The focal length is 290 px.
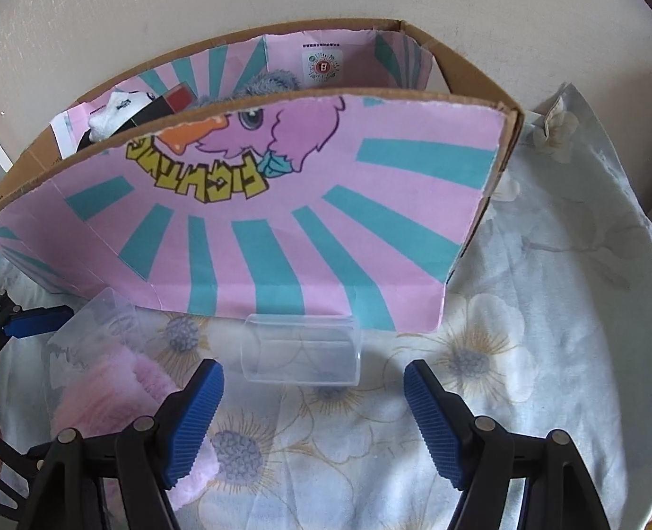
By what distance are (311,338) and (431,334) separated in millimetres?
54

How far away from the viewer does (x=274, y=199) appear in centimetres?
8.0

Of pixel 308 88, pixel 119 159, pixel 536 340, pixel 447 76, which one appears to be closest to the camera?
pixel 119 159

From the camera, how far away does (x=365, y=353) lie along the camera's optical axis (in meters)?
0.121

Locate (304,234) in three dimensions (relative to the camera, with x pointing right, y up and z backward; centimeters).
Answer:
(-0.7, 1.0, -9.1)

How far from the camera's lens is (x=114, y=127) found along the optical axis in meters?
0.118

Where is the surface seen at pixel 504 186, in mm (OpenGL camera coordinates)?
(130, 59, -178)

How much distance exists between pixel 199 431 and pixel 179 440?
17mm

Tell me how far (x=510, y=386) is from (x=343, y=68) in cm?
21.6

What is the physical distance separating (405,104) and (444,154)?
0.66 inches

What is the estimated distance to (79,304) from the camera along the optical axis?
14.8cm

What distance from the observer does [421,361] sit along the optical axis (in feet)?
0.343

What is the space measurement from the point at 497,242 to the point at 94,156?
19.1 centimetres

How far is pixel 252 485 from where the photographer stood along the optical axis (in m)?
0.091

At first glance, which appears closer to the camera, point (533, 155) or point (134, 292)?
point (134, 292)

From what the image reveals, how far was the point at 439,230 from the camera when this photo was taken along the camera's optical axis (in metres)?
0.087

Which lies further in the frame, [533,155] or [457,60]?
[533,155]

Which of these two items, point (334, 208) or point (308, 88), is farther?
point (308, 88)

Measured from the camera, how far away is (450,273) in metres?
0.107

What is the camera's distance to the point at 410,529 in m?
0.075

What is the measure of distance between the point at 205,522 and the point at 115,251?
0.126 m

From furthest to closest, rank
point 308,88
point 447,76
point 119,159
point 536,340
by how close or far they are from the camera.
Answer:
1. point 308,88
2. point 536,340
3. point 447,76
4. point 119,159

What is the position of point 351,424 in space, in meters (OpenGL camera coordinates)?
(0.011, -0.064, -0.104)
